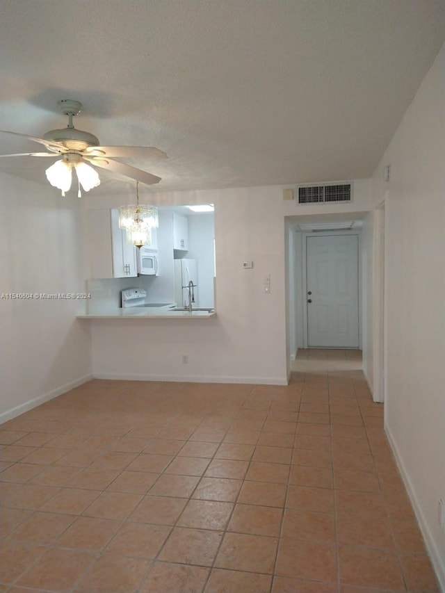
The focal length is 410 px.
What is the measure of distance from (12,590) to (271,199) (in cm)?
417

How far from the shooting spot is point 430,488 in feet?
6.57

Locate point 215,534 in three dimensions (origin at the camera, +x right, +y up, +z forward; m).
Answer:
(-0.04, -1.27, 2.18)

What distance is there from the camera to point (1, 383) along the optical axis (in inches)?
152

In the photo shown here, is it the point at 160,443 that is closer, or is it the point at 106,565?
the point at 106,565

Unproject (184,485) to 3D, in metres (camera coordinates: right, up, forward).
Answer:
(-0.25, -1.24, 2.68)

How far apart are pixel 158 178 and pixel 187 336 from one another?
259cm

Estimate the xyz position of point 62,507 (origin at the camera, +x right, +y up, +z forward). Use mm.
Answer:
(-964, -1277, 2471)

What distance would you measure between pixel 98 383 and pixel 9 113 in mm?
3545

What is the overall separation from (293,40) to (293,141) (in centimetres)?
141

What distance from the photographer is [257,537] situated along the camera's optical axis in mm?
2156

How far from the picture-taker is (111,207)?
5219mm

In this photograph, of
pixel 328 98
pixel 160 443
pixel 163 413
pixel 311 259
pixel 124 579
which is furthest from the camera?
pixel 311 259

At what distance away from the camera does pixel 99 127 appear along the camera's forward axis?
2795 mm

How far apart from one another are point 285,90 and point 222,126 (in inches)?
25.6

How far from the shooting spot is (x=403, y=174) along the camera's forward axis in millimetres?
2682

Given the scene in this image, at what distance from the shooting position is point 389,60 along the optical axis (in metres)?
1.97

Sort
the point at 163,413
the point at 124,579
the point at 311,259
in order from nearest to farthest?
the point at 124,579, the point at 163,413, the point at 311,259

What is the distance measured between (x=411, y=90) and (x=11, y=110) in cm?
235

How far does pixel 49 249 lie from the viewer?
457cm

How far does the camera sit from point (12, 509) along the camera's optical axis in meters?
2.47

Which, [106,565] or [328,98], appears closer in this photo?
[106,565]
